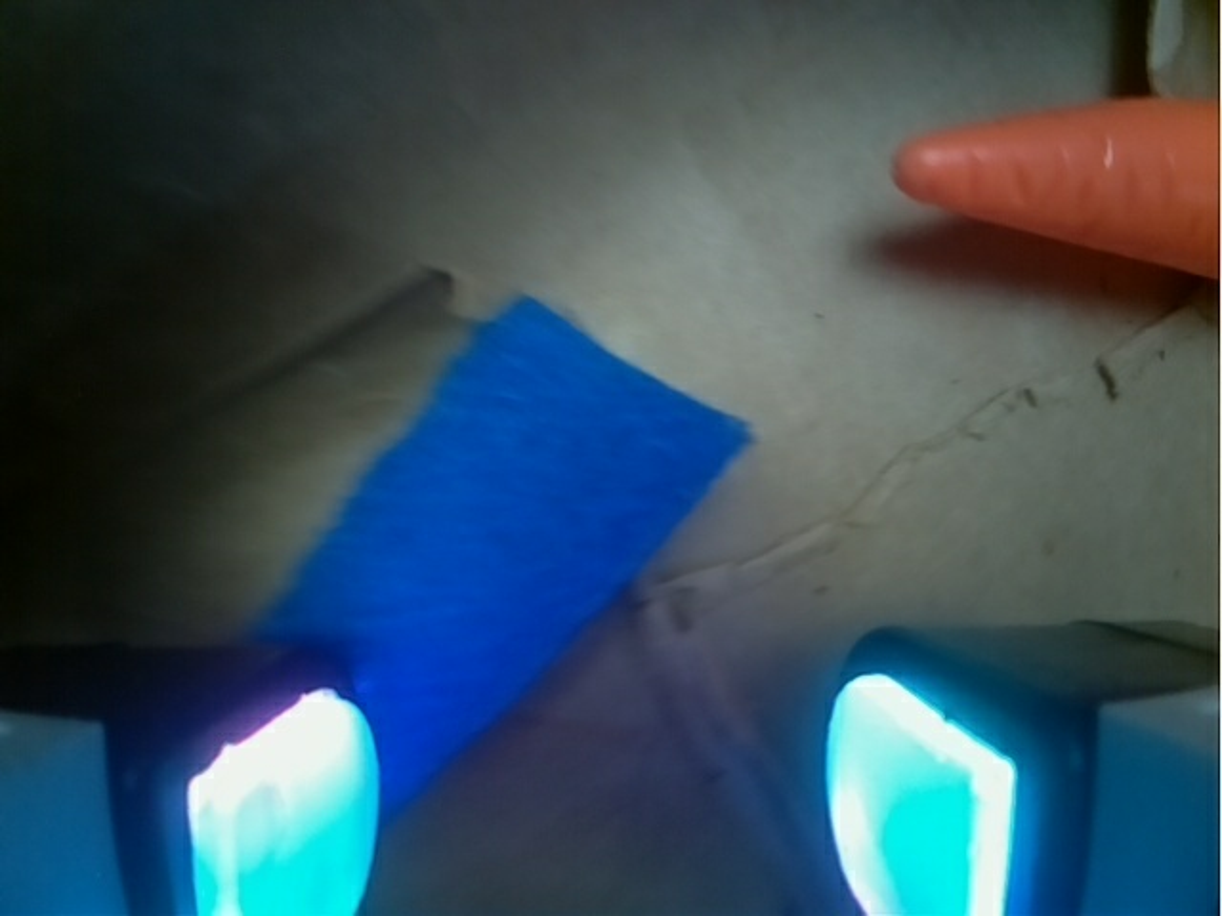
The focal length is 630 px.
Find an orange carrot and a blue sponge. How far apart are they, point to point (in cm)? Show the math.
Orange carrot: pixel (1114, 176), depth ~ 6.3 cm
Blue sponge: pixel (554, 462), depth ~ 6.8 cm
Gap in the image plane ~ 6.9 cm
Depth gap = 6.8 - 6.3 = 0.5 cm
Straight-line distance = sqrt(gap in the image plane**2 + depth gap**2) = sqrt(6.9**2 + 0.5**2) = 6.9 cm
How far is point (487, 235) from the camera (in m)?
0.09
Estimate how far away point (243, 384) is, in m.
0.09
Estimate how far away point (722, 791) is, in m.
0.09
